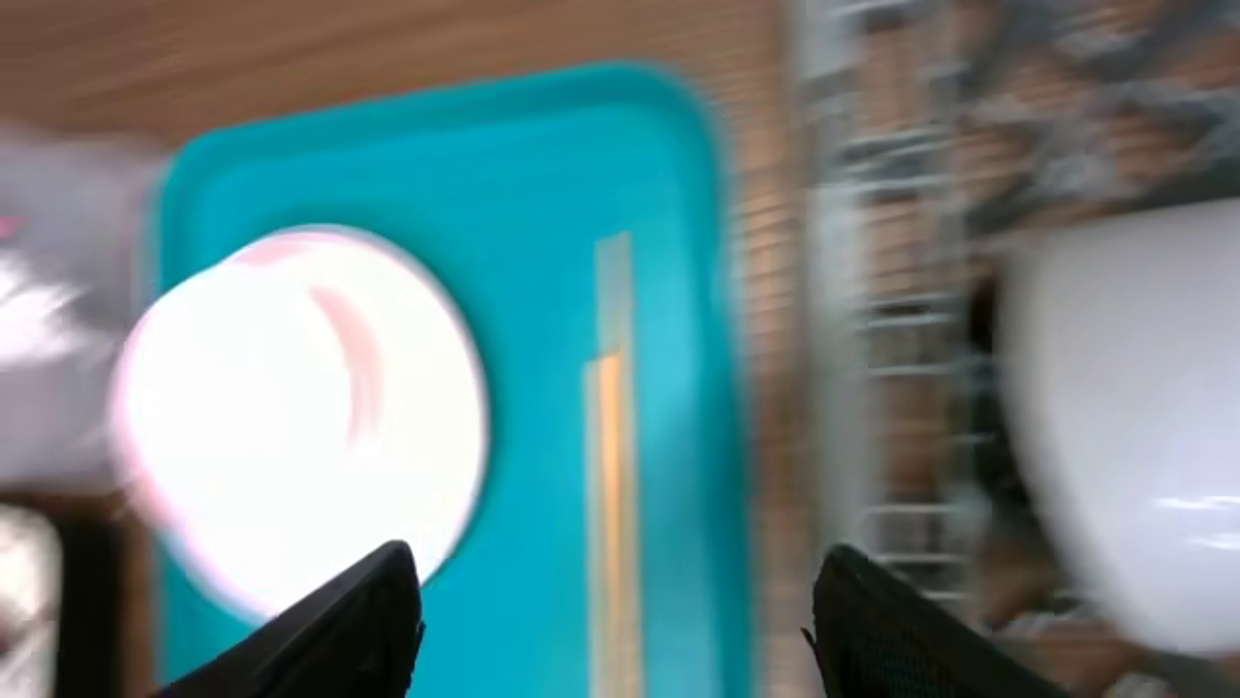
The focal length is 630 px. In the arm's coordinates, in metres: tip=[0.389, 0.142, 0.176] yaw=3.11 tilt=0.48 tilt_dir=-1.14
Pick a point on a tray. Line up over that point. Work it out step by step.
Tray: pixel (496, 173)
Where the gripper would land: (711, 430)
Gap right in the picture ≈ -0.102 m
Gap up in the picture ≈ 0.117 m
Picture right, in the arm's axes = (cos(yaw), sin(yaw)) = (cos(3.11), sin(3.11)) = (-1.000, 0.032)
Picture up, in the arm's axes = (-sin(yaw), cos(yaw)) = (-0.032, -1.000)
Move = gap right × picture right + gap up × picture up = -0.102 × (-1.000, 0.032) + 0.117 × (-0.032, -1.000) = (0.098, -0.120) m
Goal = tip + move = (0.389, 0.142) + (0.098, -0.120) = (0.487, 0.022) m
Distance to move = √(0.098² + (-0.120)²) = 0.155 m
Lined up to begin with (within 0.02 m)? 0.155 ≥ 0.02, so no
